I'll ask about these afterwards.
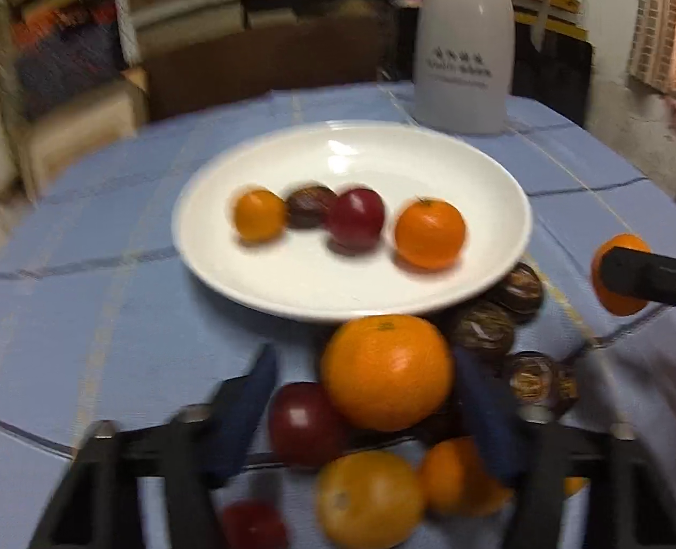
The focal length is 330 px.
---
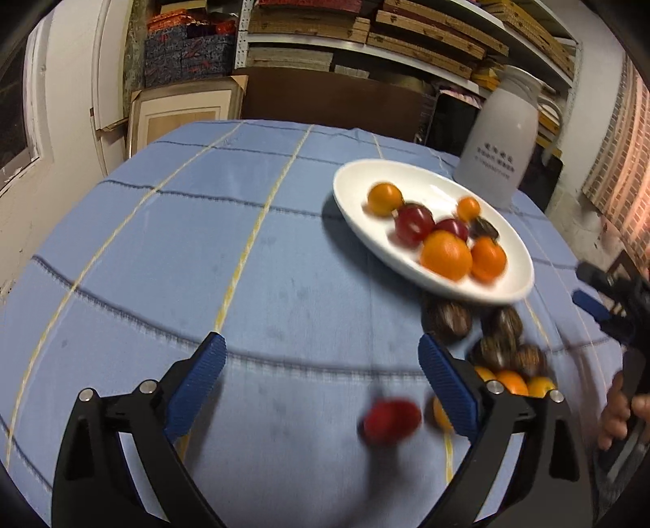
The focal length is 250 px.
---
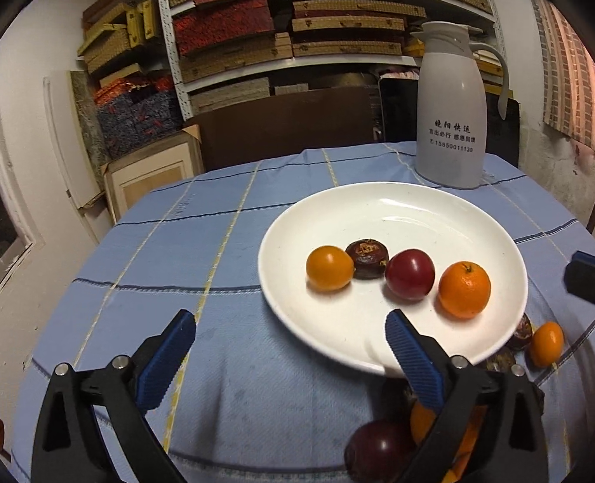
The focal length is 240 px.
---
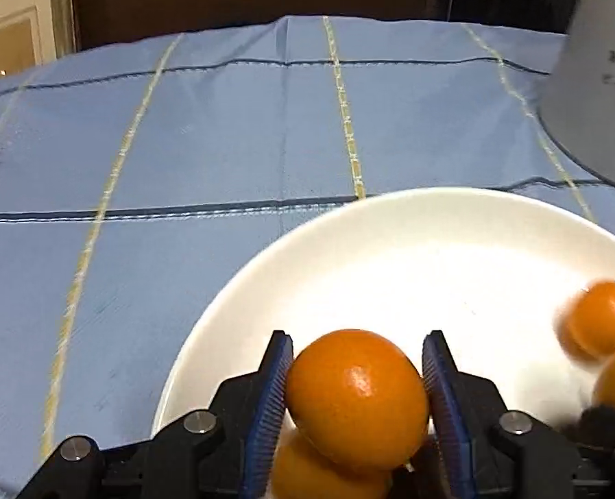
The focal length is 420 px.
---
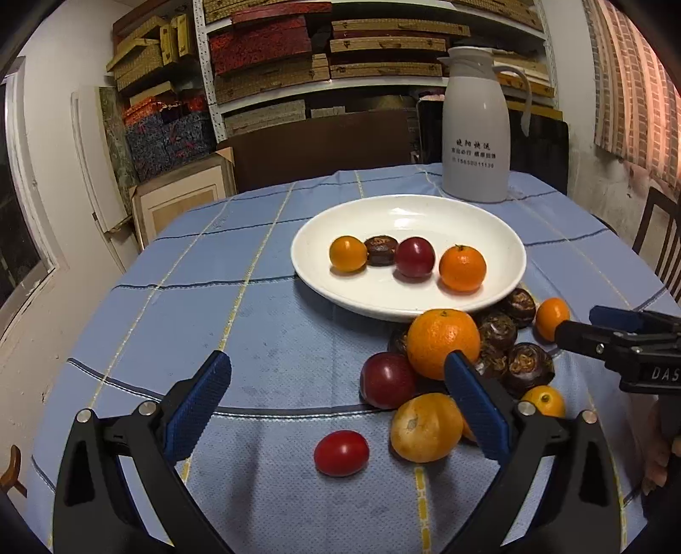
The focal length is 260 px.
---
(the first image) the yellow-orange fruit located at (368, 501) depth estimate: 9.0 cm.
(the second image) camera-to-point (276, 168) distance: 33.7 cm.
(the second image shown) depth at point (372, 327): 17.5 cm.
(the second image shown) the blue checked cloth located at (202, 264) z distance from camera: 19.1 cm.
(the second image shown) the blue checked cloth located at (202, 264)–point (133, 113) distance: 133.1 cm.
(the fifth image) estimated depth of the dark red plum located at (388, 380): 14.6 cm.
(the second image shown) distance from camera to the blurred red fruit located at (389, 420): 10.7 cm.
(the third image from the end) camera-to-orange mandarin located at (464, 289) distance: 13.7 cm.
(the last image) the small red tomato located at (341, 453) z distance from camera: 12.0 cm.
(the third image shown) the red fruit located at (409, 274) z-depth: 16.1 cm.
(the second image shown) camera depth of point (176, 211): 23.5 cm.
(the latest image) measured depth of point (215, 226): 47.6 cm.
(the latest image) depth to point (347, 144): 106.9 cm.
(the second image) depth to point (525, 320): 20.1 cm.
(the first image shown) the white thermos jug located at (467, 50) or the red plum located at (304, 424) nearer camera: The red plum.
